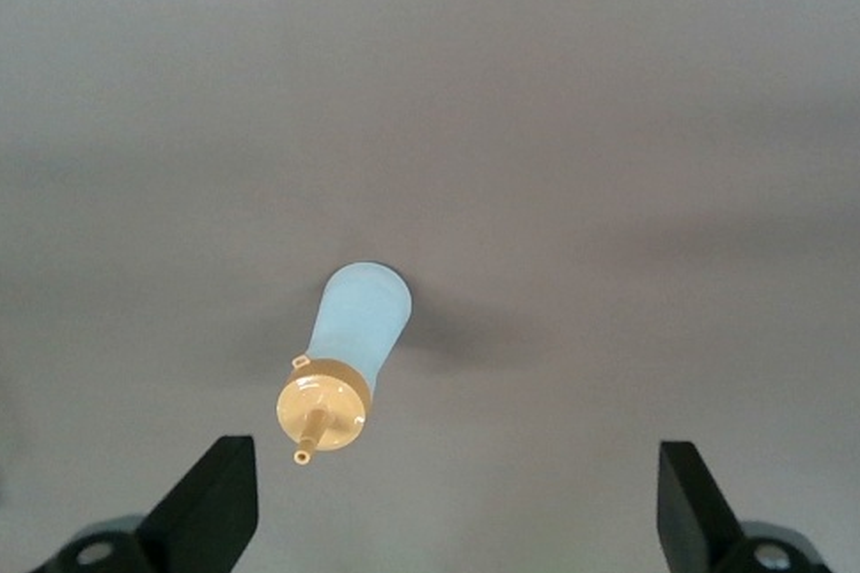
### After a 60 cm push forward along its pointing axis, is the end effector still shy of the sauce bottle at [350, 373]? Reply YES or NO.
NO

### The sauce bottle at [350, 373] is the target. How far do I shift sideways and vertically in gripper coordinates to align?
Left 8.3 cm; down 7.1 cm

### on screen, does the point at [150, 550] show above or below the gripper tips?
Below

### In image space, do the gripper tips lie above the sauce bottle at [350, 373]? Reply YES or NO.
NO

